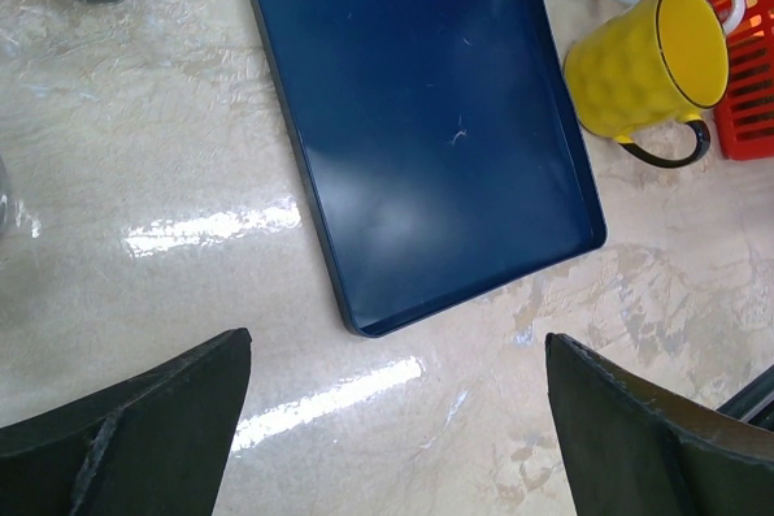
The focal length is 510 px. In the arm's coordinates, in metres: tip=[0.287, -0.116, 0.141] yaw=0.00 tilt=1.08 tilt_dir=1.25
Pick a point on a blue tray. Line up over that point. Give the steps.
Blue tray: at (429, 111)
Going straight down, the gripper lands at: (277, 337)
Error right in the picture ≈ 0.088 m
Error up in the picture ≈ 0.142 m
Picture right, in the arm's axes = (cos(yaw), sin(yaw)) = (cos(0.00), sin(0.00)) = (1.000, 0.000)
Picture up, in the arm's axes = (-sin(yaw), cos(yaw)) = (0.000, 1.000)
Move = error right × picture right + error up × picture up = 0.088 × (1.000, 0.000) + 0.142 × (0.000, 1.000) = (0.088, 0.142) m
New position = tip + move = (0.287, -0.116) + (0.088, 0.142) = (0.375, 0.026) m
Length of the move = √(0.088² + 0.142²) = 0.167 m
Lined up already (within 0.02 m)? 0.167 ≥ 0.02, so no
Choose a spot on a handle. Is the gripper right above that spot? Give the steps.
Handle: at (703, 133)
Going straight down, the gripper lands at: (277, 337)
Error right in the picture ≈ 0.267 m
Error up in the picture ≈ 0.139 m
Picture right, in the arm's axes = (cos(yaw), sin(yaw)) = (cos(0.00), sin(0.00)) = (1.000, 0.000)
Picture up, in the arm's axes = (-sin(yaw), cos(yaw)) = (0.000, 1.000)
Move = error right × picture right + error up × picture up = 0.267 × (1.000, 0.000) + 0.139 × (0.000, 1.000) = (0.267, 0.139) m
New position = tip + move = (0.287, -0.116) + (0.267, 0.139) = (0.554, 0.023) m
Length of the move = √(0.267² + 0.139²) = 0.301 m
Lined up (within 0.02 m)? 0.301 ≥ 0.02, so no
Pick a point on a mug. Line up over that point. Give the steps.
Mug: at (651, 68)
Going straight down, the gripper lands at: (277, 337)
Error right in the picture ≈ 0.214 m
Error up in the picture ≈ 0.173 m
Picture right, in the arm's axes = (cos(yaw), sin(yaw)) = (cos(0.00), sin(0.00)) = (1.000, 0.000)
Picture up, in the arm's axes = (-sin(yaw), cos(yaw)) = (0.000, 1.000)
Move = error right × picture right + error up × picture up = 0.214 × (1.000, 0.000) + 0.173 × (0.000, 1.000) = (0.214, 0.173) m
New position = tip + move = (0.287, -0.116) + (0.214, 0.173) = (0.501, 0.057) m
Length of the move = √(0.214² + 0.173²) = 0.275 m
Lined up already (within 0.02 m)? 0.275 ≥ 0.02, so no
